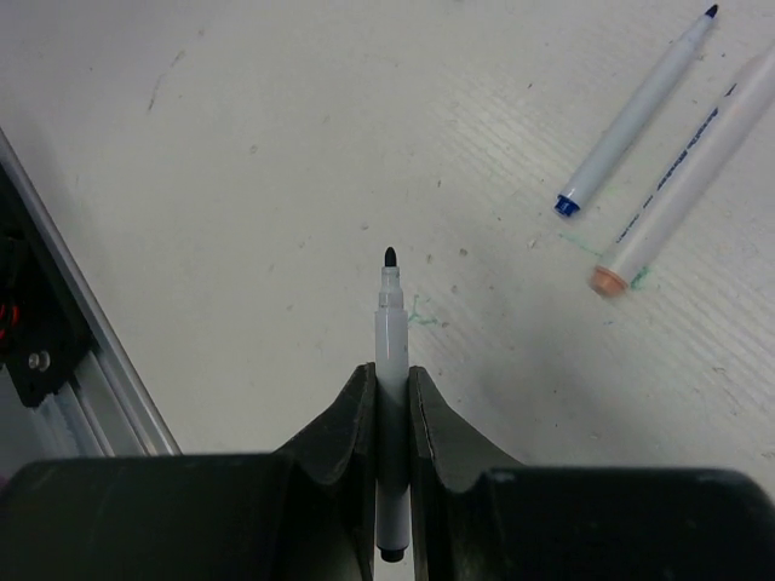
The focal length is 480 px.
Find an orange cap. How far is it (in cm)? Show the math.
Location: (607, 283)
Edges: (592, 275), (621, 292)
Size in pixels = sqrt((621 - 592)^2 + (292 - 275)^2) = 34 px
Physical size: about 1.2 cm
Distance from the camera = focal length * physical size / size in pixels = 480 * 1.2 / 34 = 16.9 cm
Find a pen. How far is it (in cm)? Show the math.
Location: (746, 99)
Edges: (675, 160), (708, 184)
Size in pixels = sqrt((708 - 675)^2 + (184 - 160)^2) = 41 px
Physical size: about 1.4 cm
Distance from the camera = focal length * physical size / size in pixels = 480 * 1.4 / 41 = 16.4 cm
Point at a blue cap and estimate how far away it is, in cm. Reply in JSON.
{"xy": [566, 206], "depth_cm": 17.8}
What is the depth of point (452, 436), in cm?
9.0
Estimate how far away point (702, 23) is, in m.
0.167
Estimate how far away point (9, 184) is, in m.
0.347
